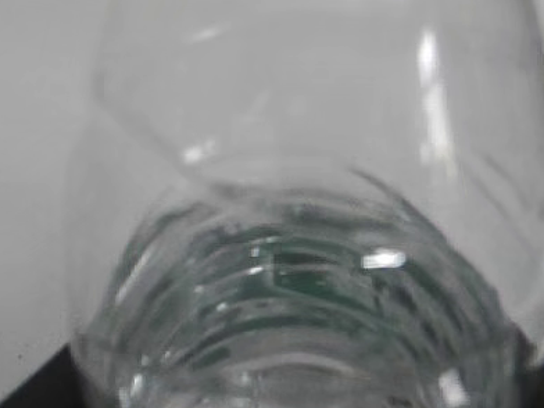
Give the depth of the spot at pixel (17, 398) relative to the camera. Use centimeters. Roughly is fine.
9 centimeters

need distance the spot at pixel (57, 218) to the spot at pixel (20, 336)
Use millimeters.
56 millimeters

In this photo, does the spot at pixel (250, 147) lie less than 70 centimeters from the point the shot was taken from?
Yes

